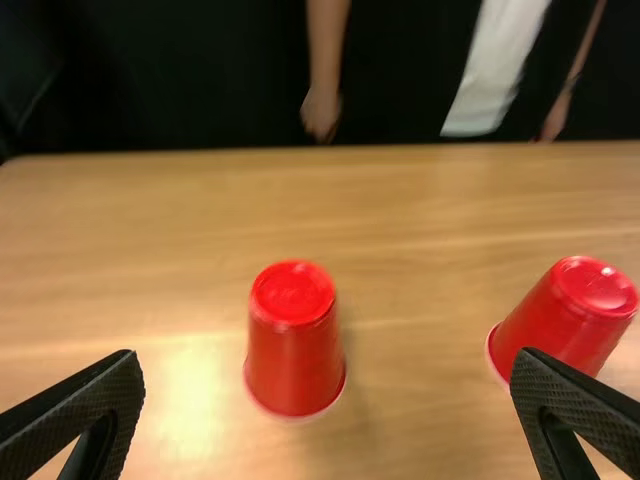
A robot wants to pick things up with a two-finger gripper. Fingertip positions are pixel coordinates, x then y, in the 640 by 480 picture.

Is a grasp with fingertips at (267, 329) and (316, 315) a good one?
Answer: No

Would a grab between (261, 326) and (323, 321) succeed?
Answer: No

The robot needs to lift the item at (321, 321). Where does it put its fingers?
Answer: [[235, 329], [349, 326]]

